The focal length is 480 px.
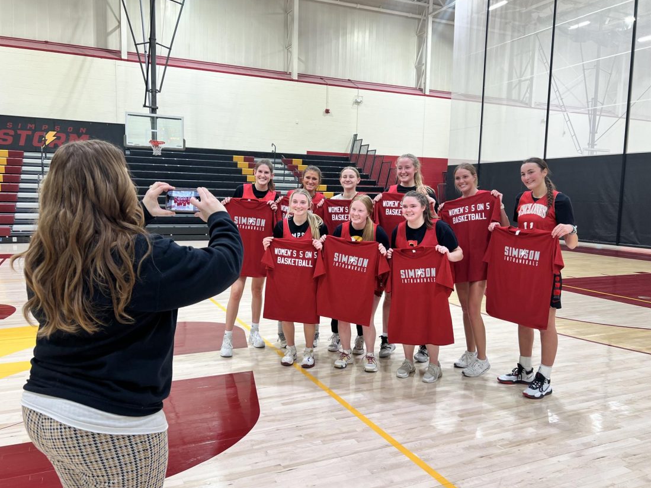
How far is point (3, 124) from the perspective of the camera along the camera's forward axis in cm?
1293

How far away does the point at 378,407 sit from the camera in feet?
9.85

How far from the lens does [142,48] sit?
14.9 metres

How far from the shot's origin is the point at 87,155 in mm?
1048

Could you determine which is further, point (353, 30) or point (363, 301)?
point (353, 30)

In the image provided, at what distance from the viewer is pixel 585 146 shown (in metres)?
12.3

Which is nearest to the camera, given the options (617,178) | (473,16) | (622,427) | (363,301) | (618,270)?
(622,427)

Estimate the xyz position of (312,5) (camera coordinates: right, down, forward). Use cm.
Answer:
(-46, -841, 1692)

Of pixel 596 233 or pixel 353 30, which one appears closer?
pixel 596 233

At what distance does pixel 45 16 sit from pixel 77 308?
1652cm

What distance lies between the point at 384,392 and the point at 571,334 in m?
2.56

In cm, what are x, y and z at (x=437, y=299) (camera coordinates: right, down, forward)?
(79, 40, 336)

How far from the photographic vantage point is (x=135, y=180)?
1255 cm

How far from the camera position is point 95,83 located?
543 inches

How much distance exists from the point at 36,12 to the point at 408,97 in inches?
484

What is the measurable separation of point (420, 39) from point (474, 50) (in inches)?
157

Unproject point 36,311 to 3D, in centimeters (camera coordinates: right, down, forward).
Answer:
(-67, 15, 108)

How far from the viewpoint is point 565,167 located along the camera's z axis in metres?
12.7

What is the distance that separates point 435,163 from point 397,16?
5.71 m

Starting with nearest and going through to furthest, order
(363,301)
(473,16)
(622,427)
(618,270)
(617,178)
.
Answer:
(622,427)
(363,301)
(618,270)
(617,178)
(473,16)

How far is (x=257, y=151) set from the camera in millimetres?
15930

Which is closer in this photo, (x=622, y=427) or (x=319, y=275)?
(x=622, y=427)

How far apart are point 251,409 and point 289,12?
16.4 m
